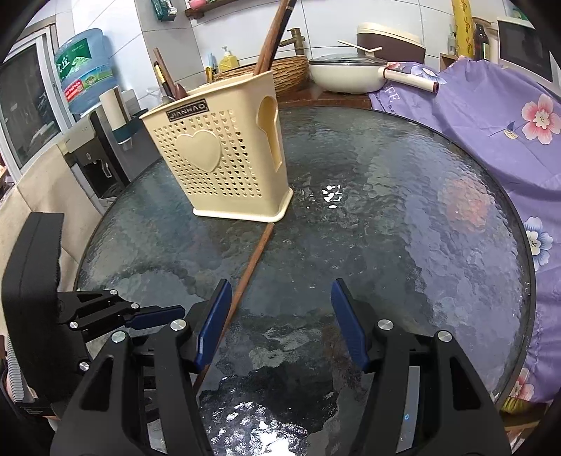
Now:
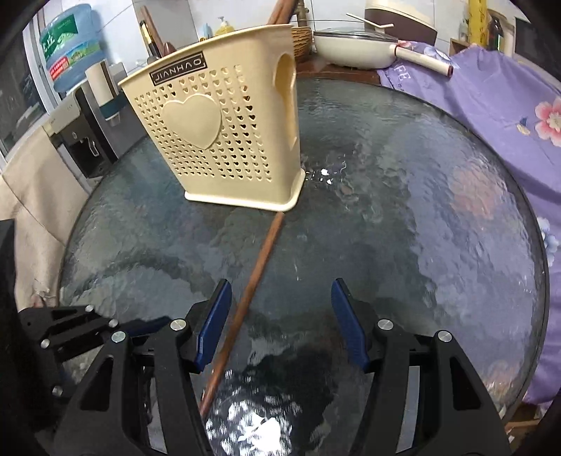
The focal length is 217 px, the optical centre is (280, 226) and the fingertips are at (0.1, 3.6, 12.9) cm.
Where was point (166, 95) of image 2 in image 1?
[179, 129]
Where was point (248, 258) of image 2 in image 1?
[242, 263]
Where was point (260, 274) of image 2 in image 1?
[252, 274]
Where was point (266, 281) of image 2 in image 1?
[260, 285]
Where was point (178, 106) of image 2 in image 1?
[188, 139]
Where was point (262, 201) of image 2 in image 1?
[255, 214]
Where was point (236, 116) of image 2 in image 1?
[231, 147]
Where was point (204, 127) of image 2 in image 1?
[208, 155]
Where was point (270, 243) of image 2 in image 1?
[261, 249]
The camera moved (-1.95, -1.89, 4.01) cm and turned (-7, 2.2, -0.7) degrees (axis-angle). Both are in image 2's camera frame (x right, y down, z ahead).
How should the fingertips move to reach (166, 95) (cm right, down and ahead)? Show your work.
Same point in image 1: (179, 129)
Lens distortion: too large to triangulate
Estimated depth ≈ 12.4 cm
Right of the camera ≈ -8.6 cm
Down from the camera ≈ -9.9 cm
From the fingertips = (right, down, depth) − fingertips = (-8.6, -9.9, 12.4) − (0.1, 3.6, 12.9) = (-8.7, -13.5, -0.5) cm
Between the fingers? no
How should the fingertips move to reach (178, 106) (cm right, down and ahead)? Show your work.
Same point in image 1: (188, 139)
Lens distortion: too large to triangulate
Estimated depth ≈ 13.1 cm
Right of the camera ≈ -7.6 cm
Down from the camera ≈ -9.0 cm
From the fingertips = (right, down, depth) − fingertips = (-7.6, -9.0, 13.1) − (0.1, 3.6, 12.9) = (-7.7, -12.6, 0.2) cm
Between the fingers? no
